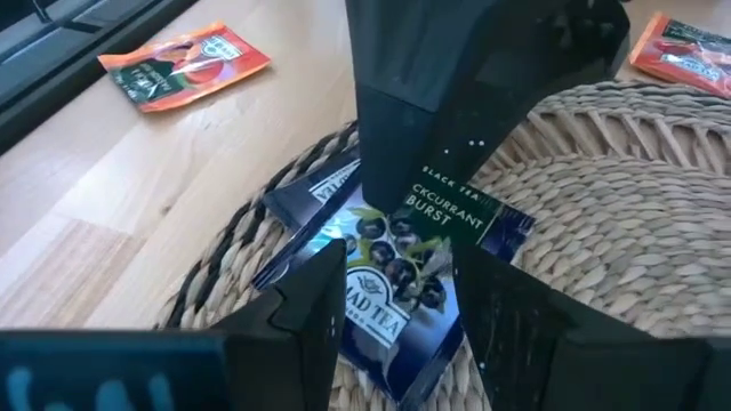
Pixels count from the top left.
- lateral gap from the gripper to the orange sachet at pixel [178, 69] (centimeters): 11.5 left
- the orange sachet at pixel [178, 69] forward offset from the gripper tips along the approach axis (centimeters): 12.3
- lateral and vertical gripper move to the dark sachet at pixel [402, 330] (centimeters): 0.1 right, then 2.1 down
- gripper-frame vertical shift to the orange sachet at pixel [178, 69] (centimeters): 5.5 up
